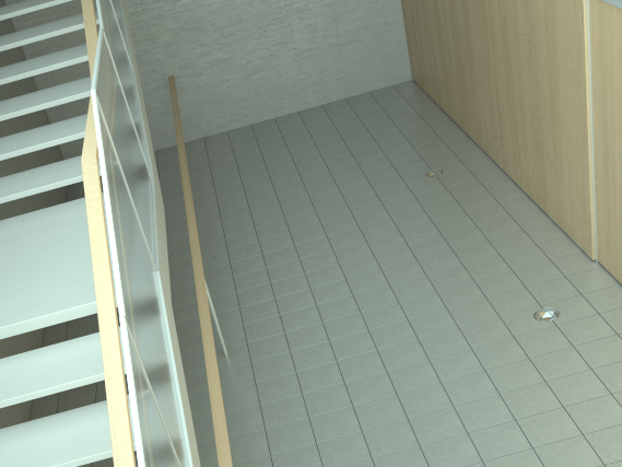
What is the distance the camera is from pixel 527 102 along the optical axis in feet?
27.8

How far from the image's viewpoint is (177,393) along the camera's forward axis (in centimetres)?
456

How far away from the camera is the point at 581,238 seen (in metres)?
7.80

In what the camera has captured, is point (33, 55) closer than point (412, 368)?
No

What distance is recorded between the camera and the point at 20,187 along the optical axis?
271 inches

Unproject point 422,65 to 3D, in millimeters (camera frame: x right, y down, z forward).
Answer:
(1367, -1996, 12224)

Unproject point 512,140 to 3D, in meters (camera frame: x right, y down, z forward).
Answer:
(1.88, -0.82, 9.14)

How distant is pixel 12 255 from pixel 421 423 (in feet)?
9.56

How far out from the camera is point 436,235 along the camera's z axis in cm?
868

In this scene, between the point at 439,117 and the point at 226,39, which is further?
the point at 226,39

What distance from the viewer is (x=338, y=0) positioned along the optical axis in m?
12.5

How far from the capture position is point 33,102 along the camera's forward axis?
25.2 feet

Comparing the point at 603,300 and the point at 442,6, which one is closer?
the point at 603,300

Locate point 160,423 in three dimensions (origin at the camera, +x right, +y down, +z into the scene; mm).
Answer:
(-618, 770, 3726)

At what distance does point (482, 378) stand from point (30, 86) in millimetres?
7544

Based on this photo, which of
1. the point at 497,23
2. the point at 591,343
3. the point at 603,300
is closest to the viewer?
the point at 591,343

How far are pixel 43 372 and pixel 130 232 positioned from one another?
97 centimetres

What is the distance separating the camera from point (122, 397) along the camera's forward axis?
12.0 ft

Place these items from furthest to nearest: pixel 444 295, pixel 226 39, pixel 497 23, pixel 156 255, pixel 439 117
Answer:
pixel 226 39
pixel 439 117
pixel 497 23
pixel 444 295
pixel 156 255

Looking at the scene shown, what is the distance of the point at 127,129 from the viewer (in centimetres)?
595

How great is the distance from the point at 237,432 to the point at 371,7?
7.48 meters

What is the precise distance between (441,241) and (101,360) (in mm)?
4357

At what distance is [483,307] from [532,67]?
2.10m
